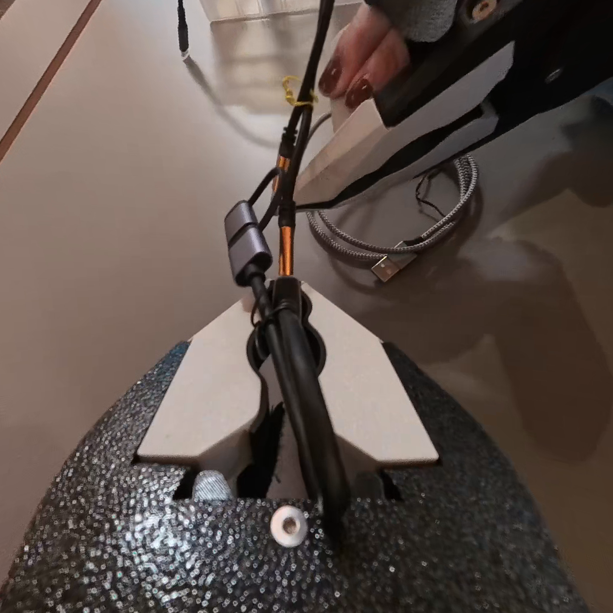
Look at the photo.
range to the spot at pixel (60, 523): 0.05 m
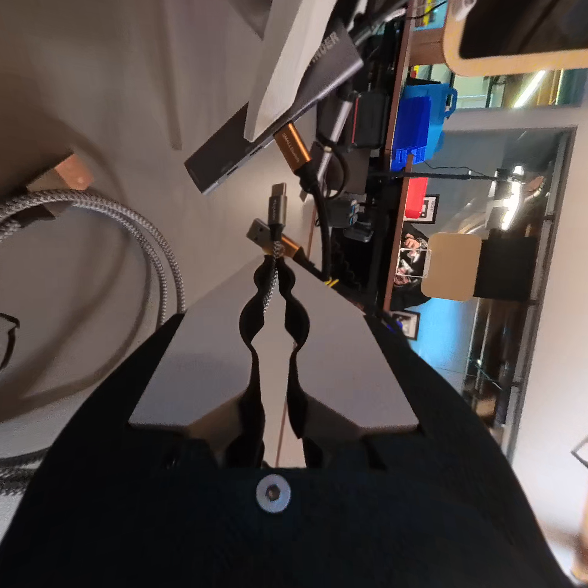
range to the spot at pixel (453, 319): 3.67 m
